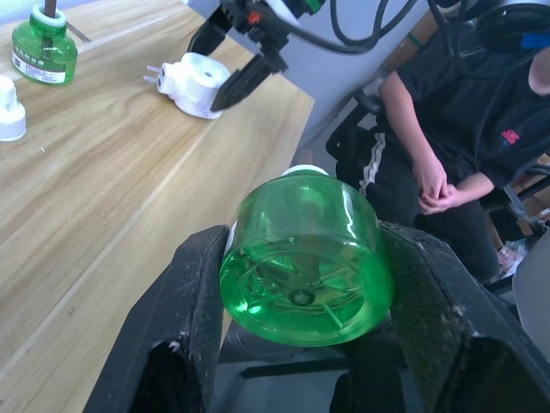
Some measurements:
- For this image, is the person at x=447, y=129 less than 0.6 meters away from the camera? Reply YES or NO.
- NO.
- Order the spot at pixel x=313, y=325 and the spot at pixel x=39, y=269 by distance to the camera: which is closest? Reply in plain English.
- Going with the spot at pixel x=313, y=325.
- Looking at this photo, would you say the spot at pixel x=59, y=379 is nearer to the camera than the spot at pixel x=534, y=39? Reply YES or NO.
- YES.
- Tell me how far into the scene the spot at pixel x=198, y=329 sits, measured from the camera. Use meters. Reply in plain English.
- Around 0.063 meters.
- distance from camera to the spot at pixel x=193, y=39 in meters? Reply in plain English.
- I'd say 0.365 meters.
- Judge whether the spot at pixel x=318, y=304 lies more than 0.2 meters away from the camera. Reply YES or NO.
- NO.
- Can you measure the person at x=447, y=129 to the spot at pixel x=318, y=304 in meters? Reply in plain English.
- About 0.992 meters apart.
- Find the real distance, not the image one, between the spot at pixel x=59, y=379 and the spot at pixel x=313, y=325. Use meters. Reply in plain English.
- About 0.165 meters apart.
